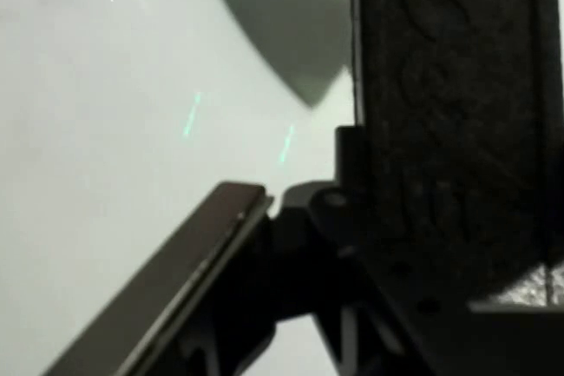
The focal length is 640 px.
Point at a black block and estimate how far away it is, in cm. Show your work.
Location: (457, 47)
Edge pixels: (354, 88), (563, 86)
Size in the image = √((563 - 354)² + (88 - 86)²) = 209 px
Actual size ≈ 4.9 cm
Depth = focal length · actual size / size in the image = 640 · 4.9 / 209 = 15.0 cm
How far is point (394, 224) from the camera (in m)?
0.144
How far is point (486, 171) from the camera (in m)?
0.147
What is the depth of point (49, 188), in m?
0.275
